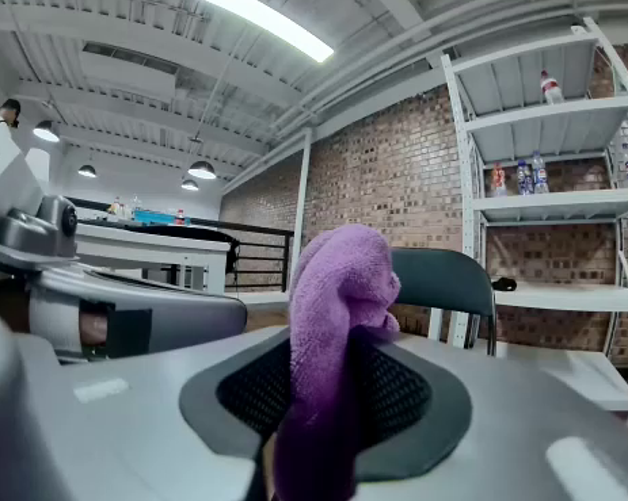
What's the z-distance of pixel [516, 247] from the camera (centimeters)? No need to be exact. 101 centimeters.
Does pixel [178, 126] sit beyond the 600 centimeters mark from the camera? No.
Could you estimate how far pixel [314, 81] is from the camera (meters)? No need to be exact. 2.15 meters.
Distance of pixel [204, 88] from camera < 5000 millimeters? Yes.
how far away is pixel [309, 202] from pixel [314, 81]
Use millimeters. 1662 millimeters.
